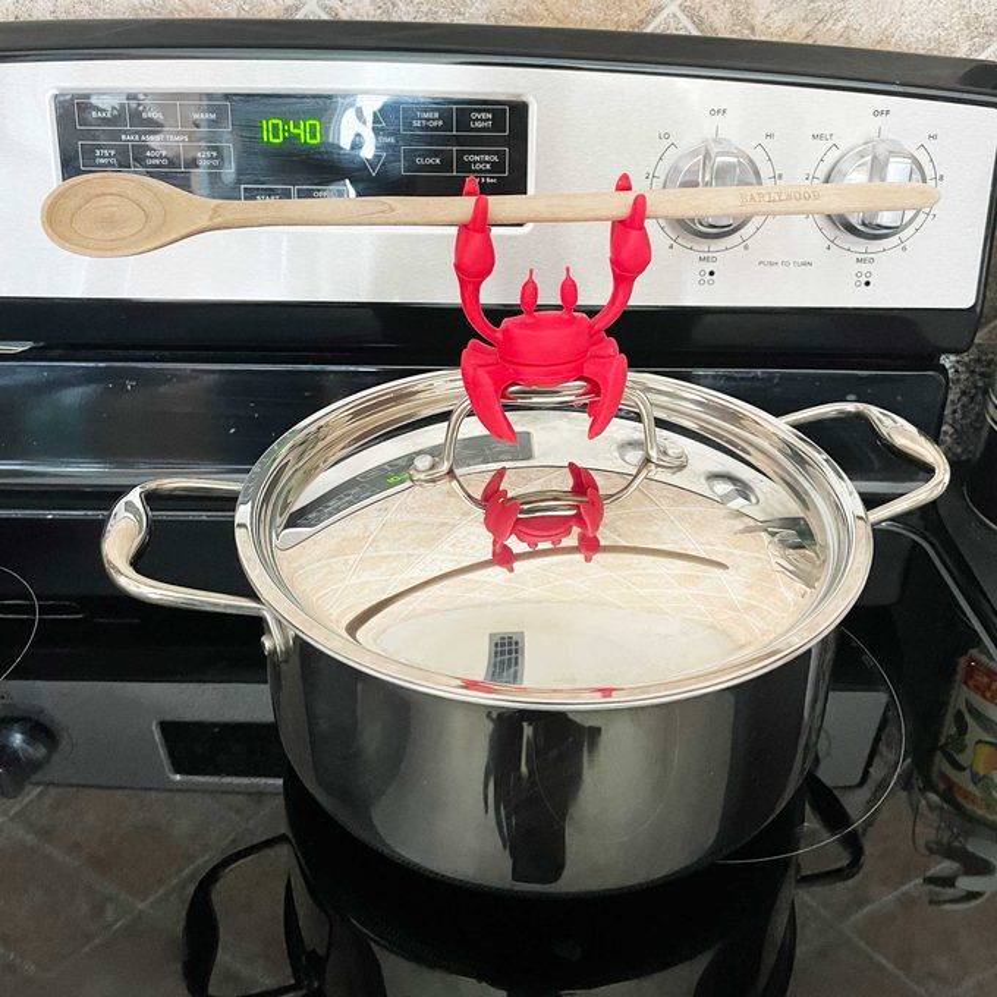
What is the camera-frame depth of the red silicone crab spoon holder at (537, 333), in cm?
47.8
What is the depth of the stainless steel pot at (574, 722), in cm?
43.7
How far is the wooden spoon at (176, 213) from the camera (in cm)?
47.9
